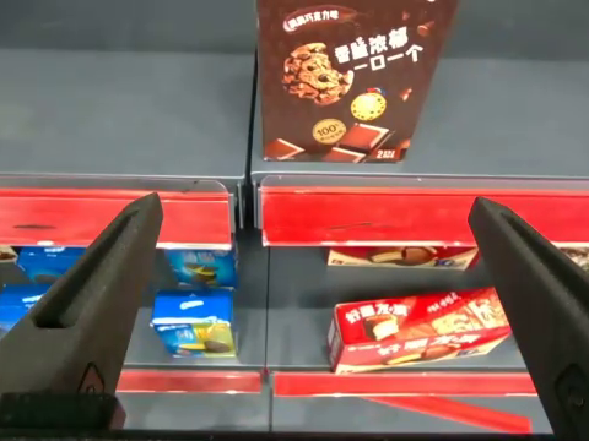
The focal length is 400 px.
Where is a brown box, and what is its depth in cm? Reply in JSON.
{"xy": [347, 49], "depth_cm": 19.6}
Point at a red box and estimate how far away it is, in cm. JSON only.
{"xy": [388, 332], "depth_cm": 49.8}
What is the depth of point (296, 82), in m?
0.212
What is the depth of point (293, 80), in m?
0.211
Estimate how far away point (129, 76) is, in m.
0.322
